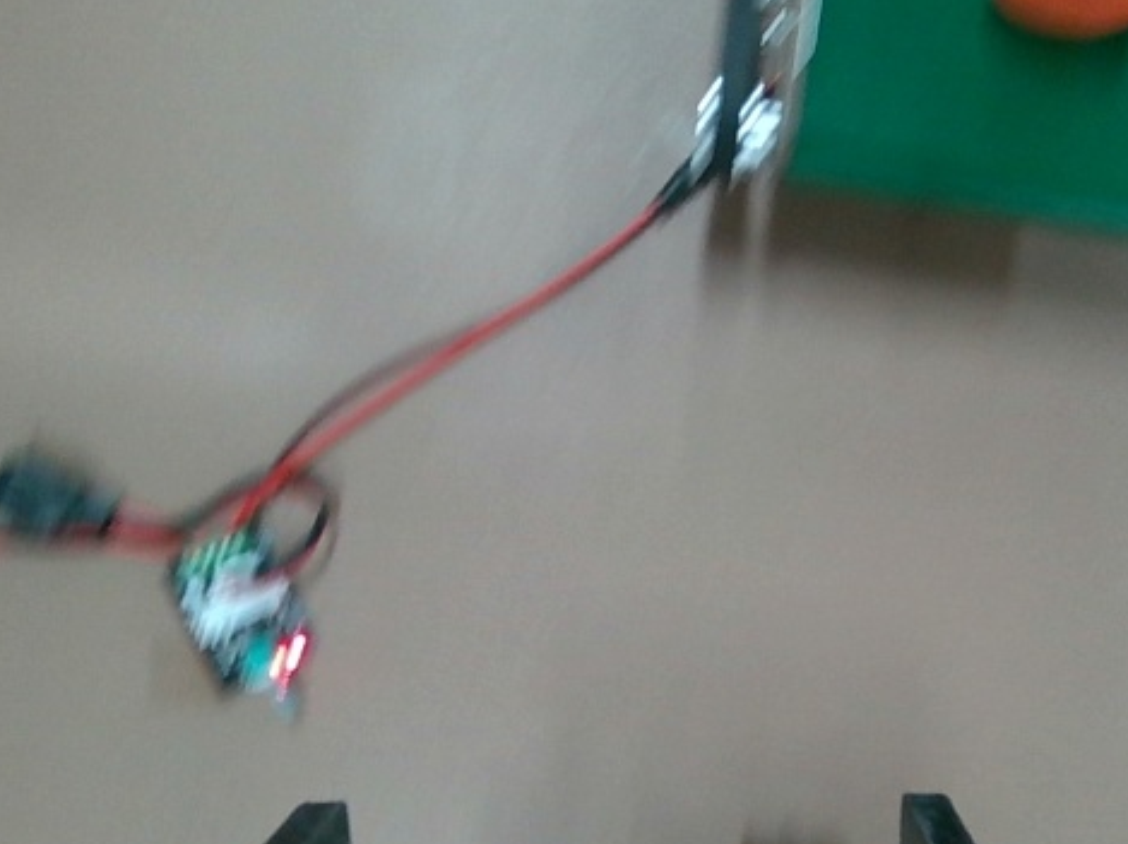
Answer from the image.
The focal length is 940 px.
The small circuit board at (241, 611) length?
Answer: approx. 6.5 centimetres
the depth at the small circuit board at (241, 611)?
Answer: approx. 31.7 centimetres
